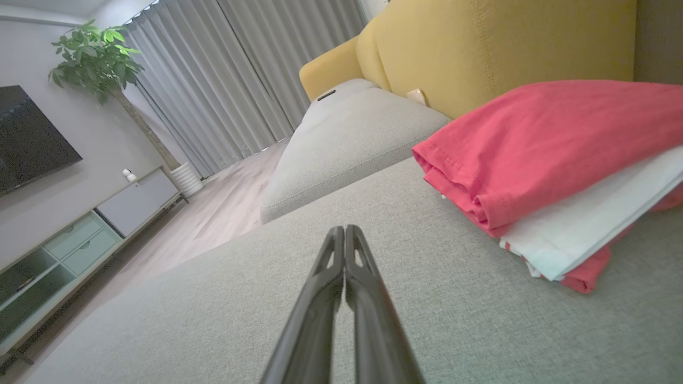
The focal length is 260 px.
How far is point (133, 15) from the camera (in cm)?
298.3
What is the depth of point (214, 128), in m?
3.647
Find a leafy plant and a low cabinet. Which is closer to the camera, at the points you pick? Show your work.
Leafy plant: pixel (96, 59), depth ≈ 244.8 cm
Low cabinet: pixel (80, 235), depth ≈ 181.5 cm
Depths: 181.5 < 244.8
Closer: low cabinet
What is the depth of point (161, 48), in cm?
317.5
